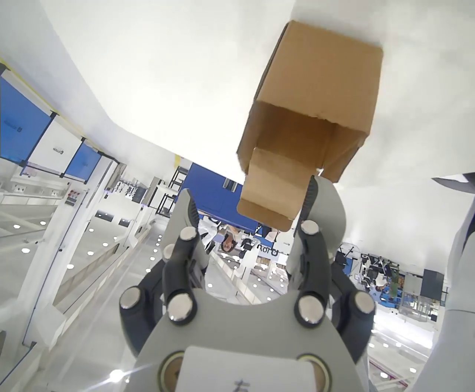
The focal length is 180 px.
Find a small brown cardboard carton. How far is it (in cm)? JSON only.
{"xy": [327, 85], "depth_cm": 12.4}
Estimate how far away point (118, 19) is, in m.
0.178
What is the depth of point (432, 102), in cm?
15.0
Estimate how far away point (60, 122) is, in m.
3.295
